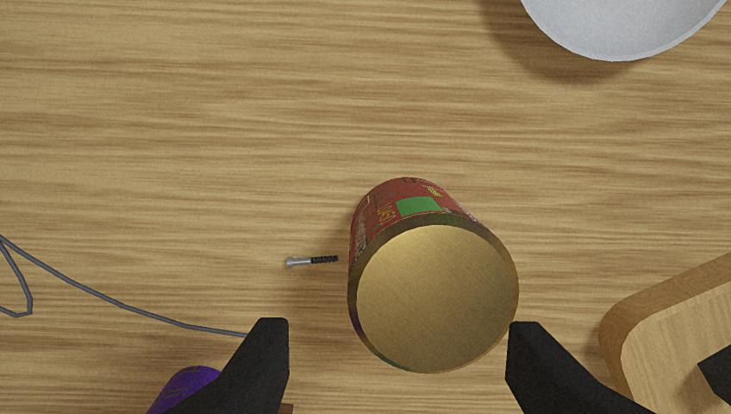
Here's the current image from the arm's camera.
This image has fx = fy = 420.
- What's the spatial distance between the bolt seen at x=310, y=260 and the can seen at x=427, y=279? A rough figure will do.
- about 5 inches
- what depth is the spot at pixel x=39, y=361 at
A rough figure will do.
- about 12 inches
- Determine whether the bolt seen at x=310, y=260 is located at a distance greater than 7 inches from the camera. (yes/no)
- yes
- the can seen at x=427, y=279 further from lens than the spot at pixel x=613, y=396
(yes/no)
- yes
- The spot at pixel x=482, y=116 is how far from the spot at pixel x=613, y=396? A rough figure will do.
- about 8 inches
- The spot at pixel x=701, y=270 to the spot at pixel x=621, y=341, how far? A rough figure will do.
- about 3 inches
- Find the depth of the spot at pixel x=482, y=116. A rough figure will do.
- about 11 inches
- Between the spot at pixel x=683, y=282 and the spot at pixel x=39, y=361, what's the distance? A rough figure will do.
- about 18 inches
